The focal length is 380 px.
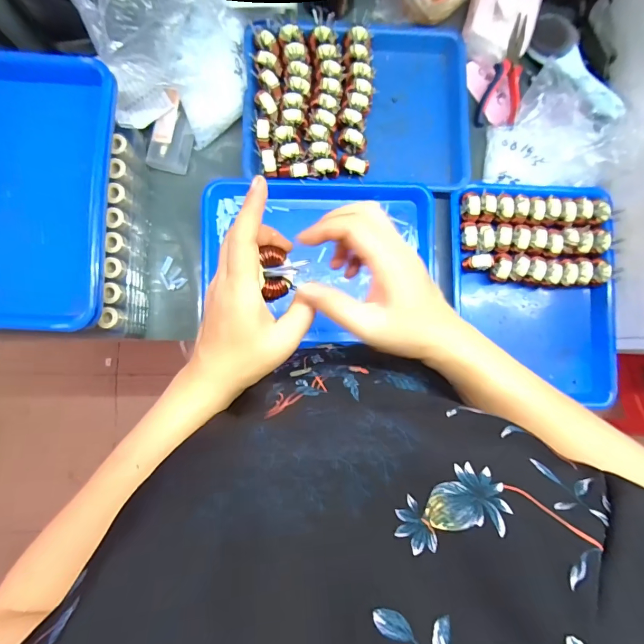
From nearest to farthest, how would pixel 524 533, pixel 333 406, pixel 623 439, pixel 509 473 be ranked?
pixel 524 533 → pixel 509 473 → pixel 333 406 → pixel 623 439

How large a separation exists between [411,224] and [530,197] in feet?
0.563

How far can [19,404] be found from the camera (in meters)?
1.216

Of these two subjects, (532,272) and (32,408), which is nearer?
(532,272)

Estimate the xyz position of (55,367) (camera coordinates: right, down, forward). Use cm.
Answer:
(-86.5, 14.8, 122.2)

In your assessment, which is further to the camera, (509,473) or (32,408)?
(32,408)

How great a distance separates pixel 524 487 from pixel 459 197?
472mm

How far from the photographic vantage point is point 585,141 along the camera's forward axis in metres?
0.486

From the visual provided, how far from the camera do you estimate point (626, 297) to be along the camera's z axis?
54.3 cm

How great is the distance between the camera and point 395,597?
144 mm

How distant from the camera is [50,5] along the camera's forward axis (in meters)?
0.433

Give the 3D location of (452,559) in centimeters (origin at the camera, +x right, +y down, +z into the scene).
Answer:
(5.3, 9.7, 15.4)

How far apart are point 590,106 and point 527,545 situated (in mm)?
628

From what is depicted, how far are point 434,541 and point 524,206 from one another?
0.524 metres

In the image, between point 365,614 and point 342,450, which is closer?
point 365,614

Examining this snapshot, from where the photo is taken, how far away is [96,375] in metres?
1.232

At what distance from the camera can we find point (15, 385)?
1.199m

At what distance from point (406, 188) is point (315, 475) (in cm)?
47.5

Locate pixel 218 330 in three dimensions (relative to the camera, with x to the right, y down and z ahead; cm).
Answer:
(-7.6, 0.6, 27.7)

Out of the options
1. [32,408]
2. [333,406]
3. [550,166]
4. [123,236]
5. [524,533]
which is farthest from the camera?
[32,408]

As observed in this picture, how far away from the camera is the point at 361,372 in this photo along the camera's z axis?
0.315 m

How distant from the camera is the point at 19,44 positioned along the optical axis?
0.487 metres

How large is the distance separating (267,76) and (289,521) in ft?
1.872
